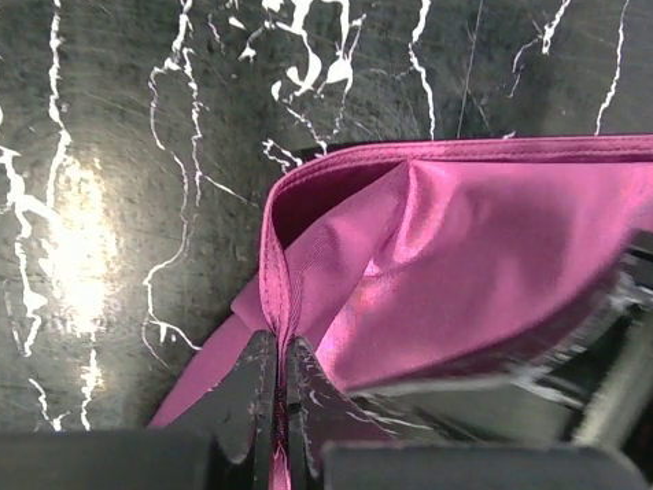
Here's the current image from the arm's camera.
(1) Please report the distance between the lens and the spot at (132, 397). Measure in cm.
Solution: 21.9 centimeters
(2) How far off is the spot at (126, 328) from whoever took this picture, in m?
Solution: 0.212 meters
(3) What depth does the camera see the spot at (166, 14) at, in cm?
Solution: 18.8 centimeters
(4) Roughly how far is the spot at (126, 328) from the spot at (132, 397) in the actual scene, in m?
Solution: 0.031 meters
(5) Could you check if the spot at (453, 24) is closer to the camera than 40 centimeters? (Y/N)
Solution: Y
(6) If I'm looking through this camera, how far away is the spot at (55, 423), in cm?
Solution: 21.7 centimeters
